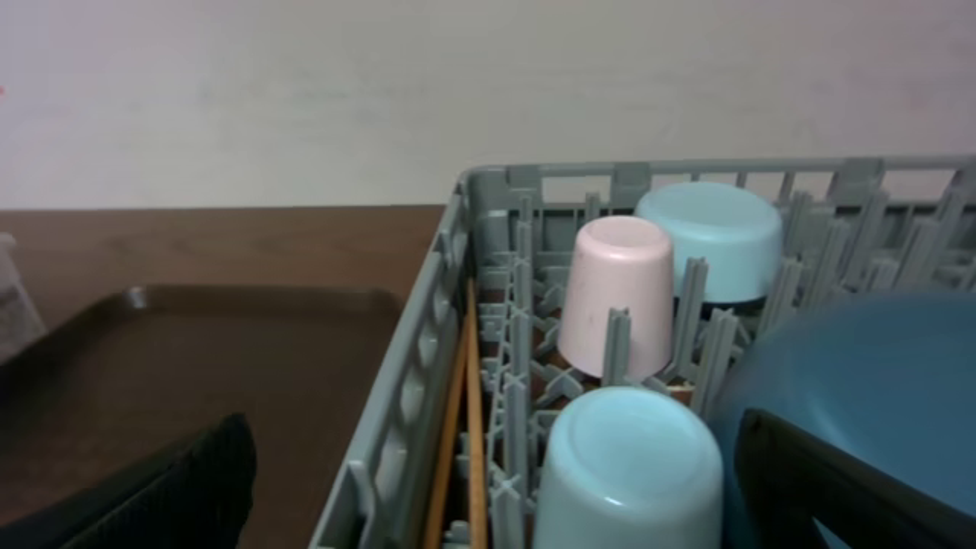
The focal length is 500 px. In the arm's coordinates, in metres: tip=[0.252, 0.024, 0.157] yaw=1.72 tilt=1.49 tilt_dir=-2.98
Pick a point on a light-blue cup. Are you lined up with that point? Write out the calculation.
Light-blue cup: pixel (633, 467)
Spot straight below the gripper: below the picture
Offset right in the picture ~ 0.043 m
Offset up in the picture ~ 0.042 m
Picture right, in the arm's axes = (cos(yaw), sin(yaw)) = (cos(1.72), sin(1.72)) = (-0.149, 0.989)
Picture up, in the arm's axes = (-sin(yaw), cos(yaw)) = (-0.989, -0.149)
Move = offset right * picture right + offset up * picture up = 0.043 * (-0.149, 0.989) + 0.042 * (-0.989, -0.149) = (-0.048, 0.036) m
New position = tip + move = (0.252, 0.024) + (-0.048, 0.036) = (0.204, 0.060) m
Distance to move = sqrt((-0.048)**2 + 0.036**2) = 0.060 m
Lined up (within 0.02 m)? 0.060 >= 0.02, so no
